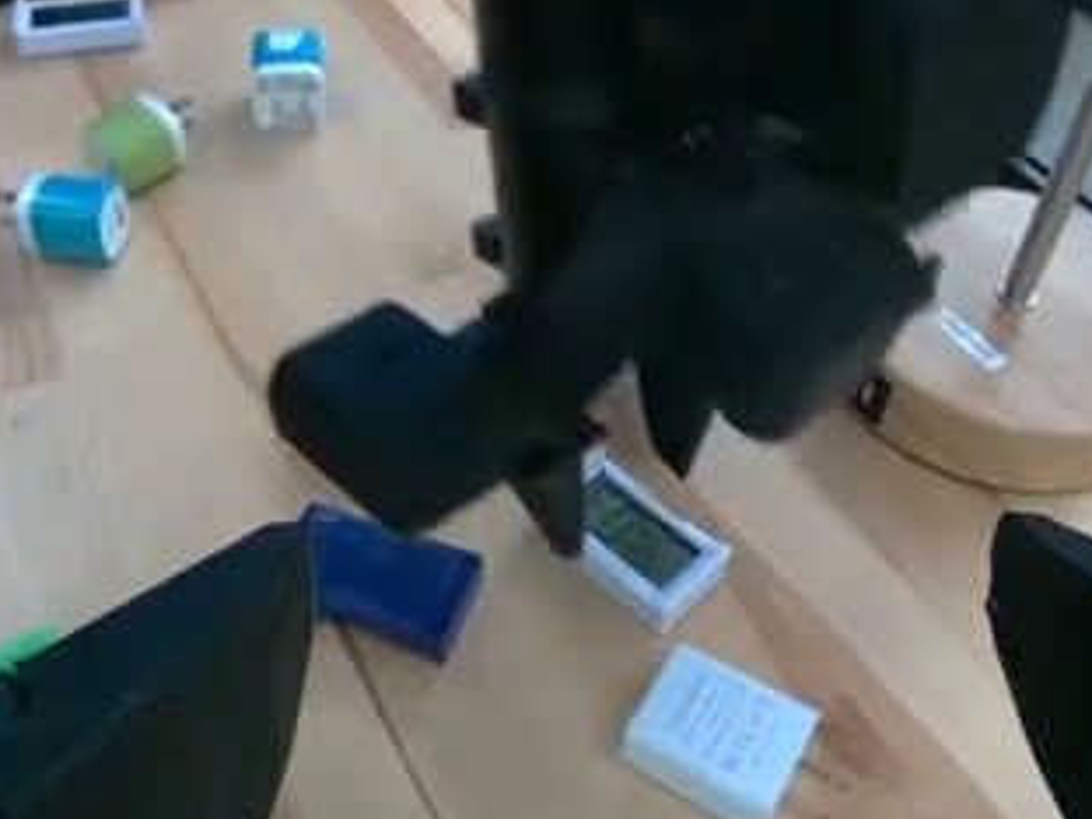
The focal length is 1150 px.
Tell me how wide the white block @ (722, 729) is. 44 mm
